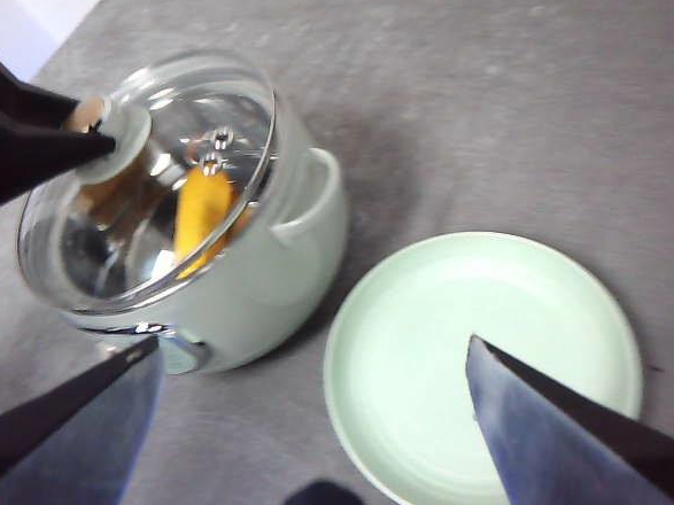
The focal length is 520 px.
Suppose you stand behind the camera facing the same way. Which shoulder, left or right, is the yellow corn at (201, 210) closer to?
left

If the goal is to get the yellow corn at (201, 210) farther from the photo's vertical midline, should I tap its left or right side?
right

